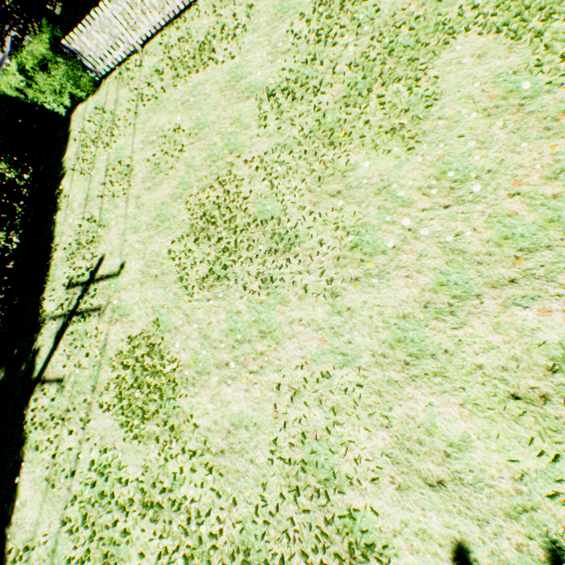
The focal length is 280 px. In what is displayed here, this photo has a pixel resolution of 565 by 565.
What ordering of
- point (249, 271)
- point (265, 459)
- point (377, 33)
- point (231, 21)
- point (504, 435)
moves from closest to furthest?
point (504, 435) < point (265, 459) < point (249, 271) < point (377, 33) < point (231, 21)

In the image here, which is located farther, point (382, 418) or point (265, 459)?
point (265, 459)

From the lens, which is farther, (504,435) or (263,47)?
(263,47)

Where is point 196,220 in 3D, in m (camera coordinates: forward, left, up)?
(5.87, 1.79, 1.29)

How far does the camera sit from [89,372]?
5930mm

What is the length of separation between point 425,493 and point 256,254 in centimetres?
386

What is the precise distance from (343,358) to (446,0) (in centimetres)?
618

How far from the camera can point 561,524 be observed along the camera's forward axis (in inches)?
101

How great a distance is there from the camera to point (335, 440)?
3574 millimetres

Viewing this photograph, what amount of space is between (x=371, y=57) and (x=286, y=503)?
7222mm

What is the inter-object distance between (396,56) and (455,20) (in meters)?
0.93

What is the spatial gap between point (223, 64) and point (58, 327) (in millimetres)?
7699

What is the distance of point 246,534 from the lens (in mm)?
3703

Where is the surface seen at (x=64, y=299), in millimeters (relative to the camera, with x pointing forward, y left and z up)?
(7125, 5488, -434)

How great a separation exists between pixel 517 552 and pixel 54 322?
9.15 metres

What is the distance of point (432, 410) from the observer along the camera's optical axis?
3.23m

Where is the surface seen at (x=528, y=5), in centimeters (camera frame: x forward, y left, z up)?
(405, -353, 397)

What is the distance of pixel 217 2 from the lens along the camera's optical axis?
8.16 m

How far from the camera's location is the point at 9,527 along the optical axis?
5637 millimetres

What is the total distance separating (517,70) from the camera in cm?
393

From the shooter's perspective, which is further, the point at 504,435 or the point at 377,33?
the point at 377,33

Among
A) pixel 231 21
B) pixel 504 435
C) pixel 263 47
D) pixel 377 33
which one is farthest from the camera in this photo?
pixel 231 21

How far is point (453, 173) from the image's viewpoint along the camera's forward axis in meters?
3.86
